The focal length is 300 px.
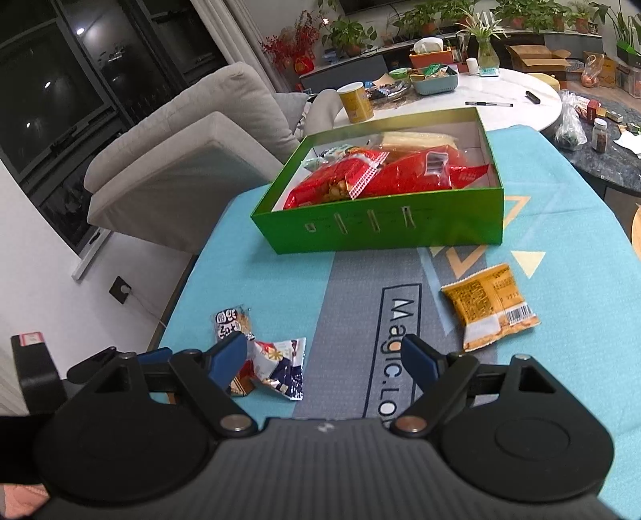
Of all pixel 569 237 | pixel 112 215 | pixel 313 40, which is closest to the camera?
pixel 569 237

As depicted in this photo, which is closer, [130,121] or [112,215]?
[112,215]

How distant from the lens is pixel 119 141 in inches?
22.60

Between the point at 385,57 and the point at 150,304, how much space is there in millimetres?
2266

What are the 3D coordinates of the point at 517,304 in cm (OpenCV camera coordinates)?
(15.7, 3.1, 20.4)

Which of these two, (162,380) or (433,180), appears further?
(433,180)

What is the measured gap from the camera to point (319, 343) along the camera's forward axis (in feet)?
0.909

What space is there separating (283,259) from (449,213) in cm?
21.5

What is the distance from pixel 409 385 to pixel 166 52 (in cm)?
211.2

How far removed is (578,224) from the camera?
23.1 cm

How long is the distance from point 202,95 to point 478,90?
814 mm

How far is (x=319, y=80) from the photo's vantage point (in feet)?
6.704

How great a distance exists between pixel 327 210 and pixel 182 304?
265 mm

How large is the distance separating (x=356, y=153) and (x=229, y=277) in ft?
0.779

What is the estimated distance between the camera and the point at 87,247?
905 millimetres

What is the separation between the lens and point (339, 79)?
6.596 feet

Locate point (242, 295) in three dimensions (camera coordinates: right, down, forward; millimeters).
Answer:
(-103, 37, 370)

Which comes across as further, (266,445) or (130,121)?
(130,121)

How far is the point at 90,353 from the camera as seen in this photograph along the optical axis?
832mm

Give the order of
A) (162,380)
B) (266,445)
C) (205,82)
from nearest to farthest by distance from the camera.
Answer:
(266,445) → (162,380) → (205,82)

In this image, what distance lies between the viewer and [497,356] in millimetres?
199

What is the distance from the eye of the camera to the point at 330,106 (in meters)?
0.918

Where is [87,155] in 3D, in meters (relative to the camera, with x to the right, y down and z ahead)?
(-1.046, -0.489, 0.940)
